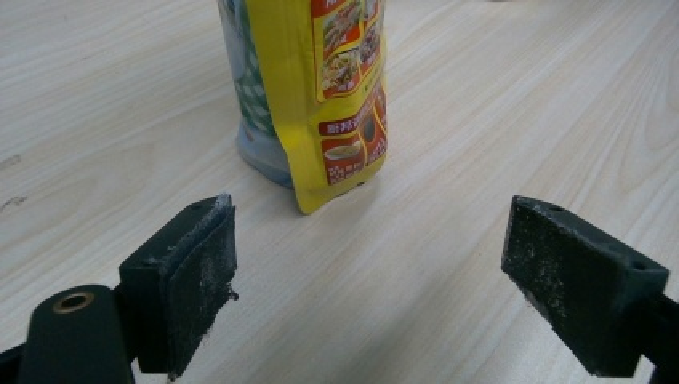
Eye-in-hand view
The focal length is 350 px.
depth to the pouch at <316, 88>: 10.8cm
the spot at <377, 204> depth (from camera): 16.2cm
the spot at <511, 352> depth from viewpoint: 12.8cm
